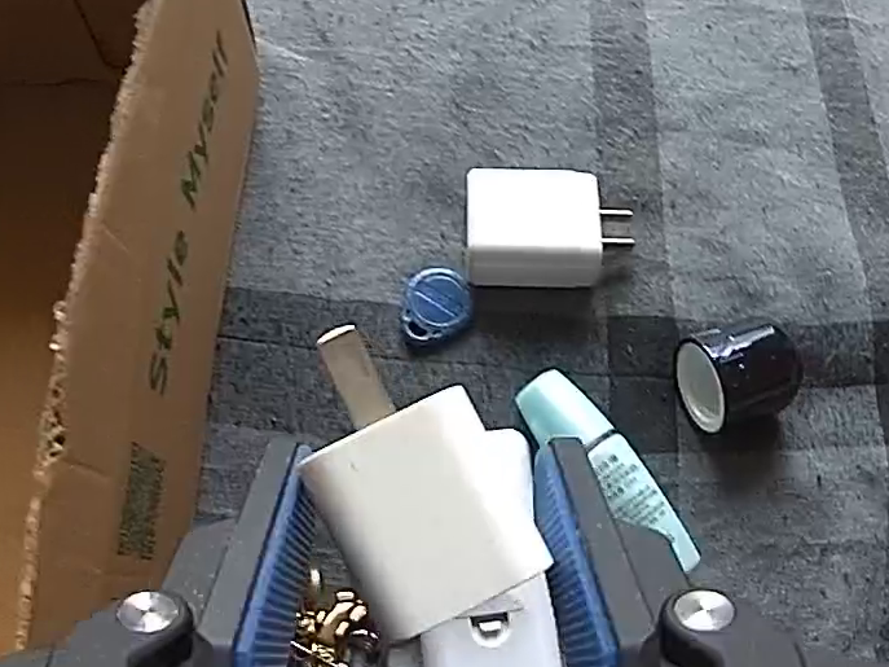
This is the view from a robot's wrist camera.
Question: Width across the small white charger at (531, 224), please.
[A] 9.5 cm
[B] 29.7 cm
[C] 16.8 cm
[D] 5.3 cm
Answer: [D]

Question: Please identify which of the white charger cube at (409, 504) and the blue key fob is nearest the camera.
[A] the blue key fob
[B] the white charger cube
Answer: [B]

Question: What is the distance between the blue key fob at (438, 294) and the white charger cube at (409, 504), measured point to point?
[A] 9.2 cm
[B] 19.2 cm
[C] 2.1 cm
[D] 4.5 cm
Answer: [B]

